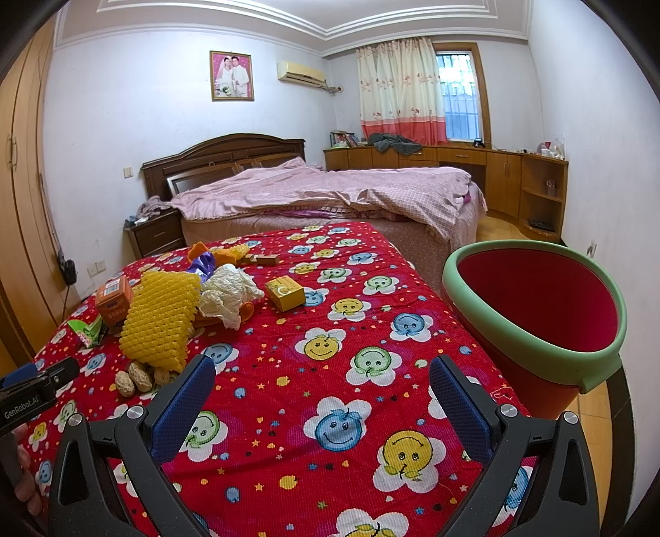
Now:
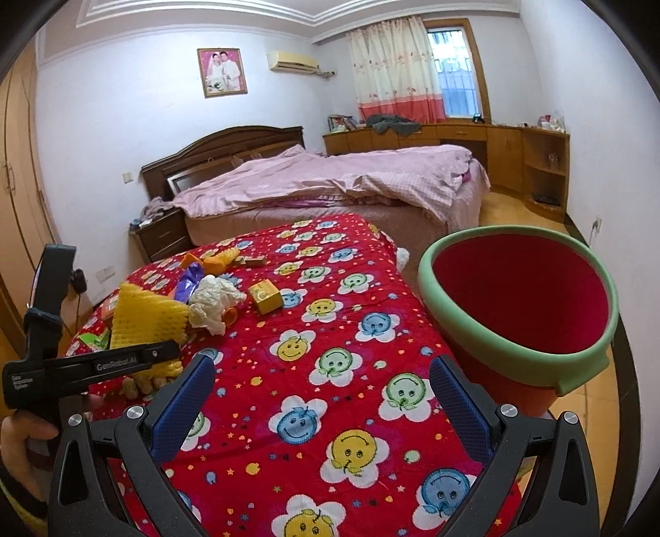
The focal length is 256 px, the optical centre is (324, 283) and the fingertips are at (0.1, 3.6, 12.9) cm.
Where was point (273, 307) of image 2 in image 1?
[294, 304]
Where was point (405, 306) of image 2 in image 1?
[436, 308]
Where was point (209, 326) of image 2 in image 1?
[224, 317]
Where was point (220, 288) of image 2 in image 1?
[241, 278]
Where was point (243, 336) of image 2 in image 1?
[261, 333]
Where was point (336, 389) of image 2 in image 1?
[378, 389]
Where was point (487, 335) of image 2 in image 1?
[519, 333]
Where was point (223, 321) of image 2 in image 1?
[240, 315]
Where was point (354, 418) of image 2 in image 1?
[404, 419]
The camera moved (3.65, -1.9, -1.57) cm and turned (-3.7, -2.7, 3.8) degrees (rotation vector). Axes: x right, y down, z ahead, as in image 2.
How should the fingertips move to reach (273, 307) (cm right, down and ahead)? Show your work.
In image 1: (294, 304)
Lens distortion: small
Corrected for the turn = (294, 304) rotated by (3.7, 2.7, -3.8) degrees = (307, 289)
Shift in x = 307 - 273 = 34 px
Pixels from centre = 307 - 324 = -17 px
Depth = (focal length * move right - pixels from centre * move ahead) / shift = (256 * 3.65 - (-17) * (-1.57)) / 34 = (934.4 - 26.69) / 34 = 907.71 / 34 = 26.7 cm
Right of the camera = (x - centre x) * depth / focal length = (273 - 324) * 26.7 / 256 = -5.3 cm
Down from the camera = (y - centre y) * depth / focal length = (307 - 283) * 26.7 / 256 = 2.5 cm
Offset = (right, down, depth) - fingertips = (-5.3, 2.5, 26.7) - (0.1, 3.6, 12.9) = (-5.4, -1.1, 13.8) cm
Would the fingertips close on that exact spot? no
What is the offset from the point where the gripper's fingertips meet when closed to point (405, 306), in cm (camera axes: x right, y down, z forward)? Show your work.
In image 1: (436, 308)
Lens distortion: too large to triangulate
Estimated depth ~ 22.0 cm
Right of the camera ~ 7.2 cm
Down from the camera ~ 2.1 cm
Offset = (right, down, depth) - fingertips = (7.2, 2.1, 22.0) - (0.1, 3.6, 12.9) = (7.1, -1.5, 9.1) cm
Would the fingertips close on that exact spot? no
